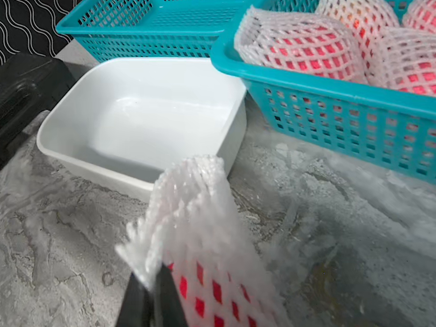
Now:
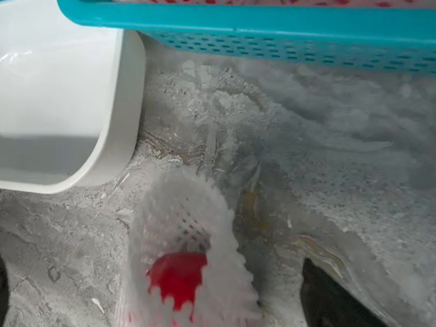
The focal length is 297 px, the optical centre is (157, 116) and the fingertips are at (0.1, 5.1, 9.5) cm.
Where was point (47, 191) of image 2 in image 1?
[136, 188]
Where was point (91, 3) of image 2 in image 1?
[238, 61]
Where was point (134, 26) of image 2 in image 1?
[269, 80]
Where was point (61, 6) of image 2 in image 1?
[212, 59]
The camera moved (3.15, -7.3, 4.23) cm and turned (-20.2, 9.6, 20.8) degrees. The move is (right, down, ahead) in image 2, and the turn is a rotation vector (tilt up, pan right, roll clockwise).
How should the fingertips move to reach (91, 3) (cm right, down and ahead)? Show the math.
Same point in image 1: (238, 61)
Lens distortion: small
Without the rotation = (238, 61) rotated by (20.2, -9.6, -20.8) degrees = (147, -76)
Disparity in y = -76 − 3 = -79 px
Pixels from centre = -76 − 116 = -192 px
Depth = (focal length × move down − pixels from centre × move ahead) / disparity = (297 × (-7.3) − (-192) × 4.23) / (-79) = (-2168.1 − (-812.16)) / (-79) = -1355.94 / (-79) = 17.2 cm
Right of the camera ≈ -3.8 cm
Down from the camera ≈ -6.1 cm
From the fingertips = (right, down, depth) − fingertips = (-3.8, -6.1, 17.2) − (0.1, 5.1, 9.5) = (-3.9, -11.2, 7.7) cm
Would closing now pinch that exact spot? no
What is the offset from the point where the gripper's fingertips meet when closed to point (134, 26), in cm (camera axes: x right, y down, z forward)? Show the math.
Same point in image 1: (269, 80)
Lens distortion: small
Without the rotation = (269, 80) rotated by (20.2, -9.6, -20.8) degrees = (185, -63)
Disparity in y = -63 − 26 = -89 px
Pixels from centre = -63 − 116 = -179 px
Depth = (focal length × move down − pixels from centre × move ahead) / disparity = (297 × (-7.3) − (-179) × 4.23) / (-89) = (-2168.1 − (-757.17)) / (-89) = -1410.93 / (-89) = 15.9 cm
Right of the camera ≈ -1.2 cm
Down from the camera ≈ -4.5 cm
From the fingertips = (right, down, depth) − fingertips = (-1.2, -4.5, 15.9) − (0.1, 5.1, 9.5) = (-1.3, -9.6, 6.4) cm
Would closing now pinch that exact spot? no
